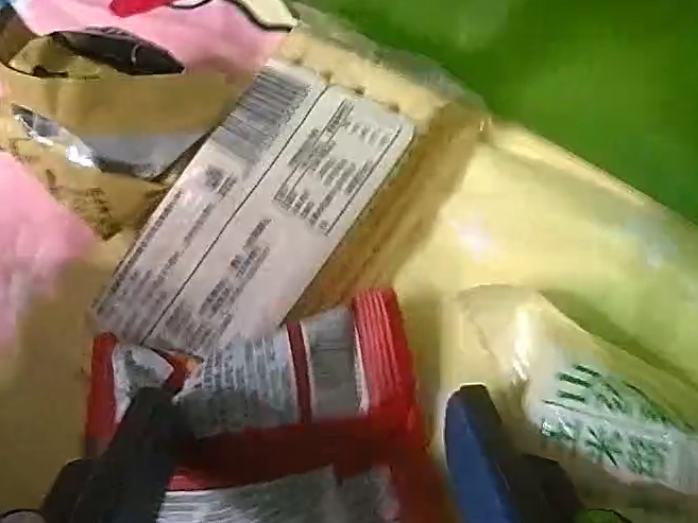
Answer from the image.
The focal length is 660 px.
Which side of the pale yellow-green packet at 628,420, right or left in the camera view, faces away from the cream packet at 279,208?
right
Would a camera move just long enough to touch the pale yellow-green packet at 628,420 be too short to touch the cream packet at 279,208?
yes
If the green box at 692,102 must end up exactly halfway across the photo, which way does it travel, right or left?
left
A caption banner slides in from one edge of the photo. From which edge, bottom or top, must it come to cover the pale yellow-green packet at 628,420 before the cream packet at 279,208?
bottom
